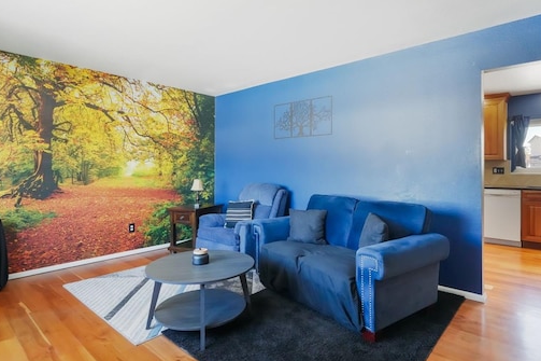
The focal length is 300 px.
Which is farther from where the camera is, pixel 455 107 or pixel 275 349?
pixel 455 107

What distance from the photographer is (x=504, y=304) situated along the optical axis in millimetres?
2583

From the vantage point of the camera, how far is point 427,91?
2893 mm

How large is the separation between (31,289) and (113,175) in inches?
61.2

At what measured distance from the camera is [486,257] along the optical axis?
3.98m

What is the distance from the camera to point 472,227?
2682 millimetres

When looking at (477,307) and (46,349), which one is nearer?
(46,349)

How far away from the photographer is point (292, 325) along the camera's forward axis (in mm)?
2320

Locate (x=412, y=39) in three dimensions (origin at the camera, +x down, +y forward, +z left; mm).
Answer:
(-1351, 2797, -1363)

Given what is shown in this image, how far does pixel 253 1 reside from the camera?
2224 millimetres

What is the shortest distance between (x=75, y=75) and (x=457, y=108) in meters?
4.31

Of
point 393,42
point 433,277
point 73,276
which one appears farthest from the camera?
point 73,276

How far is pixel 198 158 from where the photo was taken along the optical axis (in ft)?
16.7

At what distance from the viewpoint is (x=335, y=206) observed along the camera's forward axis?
3145mm

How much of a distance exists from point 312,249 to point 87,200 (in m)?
2.96

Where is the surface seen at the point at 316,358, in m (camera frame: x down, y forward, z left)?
(1.10, 1.92, -0.29)

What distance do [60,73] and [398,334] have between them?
14.5 ft

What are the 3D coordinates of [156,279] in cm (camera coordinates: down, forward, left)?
(66, 212, 76)

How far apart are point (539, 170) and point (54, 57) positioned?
6905mm

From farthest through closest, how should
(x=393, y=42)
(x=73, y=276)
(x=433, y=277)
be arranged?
1. (x=73, y=276)
2. (x=393, y=42)
3. (x=433, y=277)

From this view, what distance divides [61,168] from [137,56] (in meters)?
1.64

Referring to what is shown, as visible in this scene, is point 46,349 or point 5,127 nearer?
point 46,349

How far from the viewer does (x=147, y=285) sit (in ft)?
10.5
